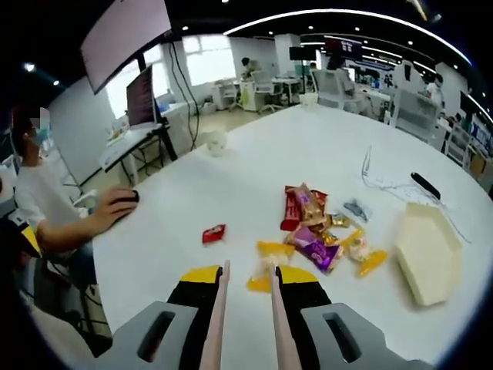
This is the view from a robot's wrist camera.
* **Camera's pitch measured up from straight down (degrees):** 51
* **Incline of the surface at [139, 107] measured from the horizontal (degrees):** 76
